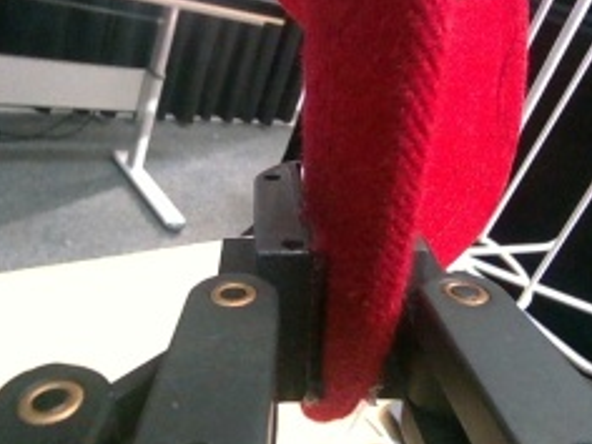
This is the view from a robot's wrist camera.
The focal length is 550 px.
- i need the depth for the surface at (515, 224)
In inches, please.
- 54.6 inches
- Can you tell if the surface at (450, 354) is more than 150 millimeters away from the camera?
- No
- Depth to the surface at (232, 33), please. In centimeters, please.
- 248.8 centimeters
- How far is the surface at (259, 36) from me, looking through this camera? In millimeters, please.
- 2582 millimeters
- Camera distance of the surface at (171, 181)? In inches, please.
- 81.0 inches
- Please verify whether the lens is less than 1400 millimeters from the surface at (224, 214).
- No
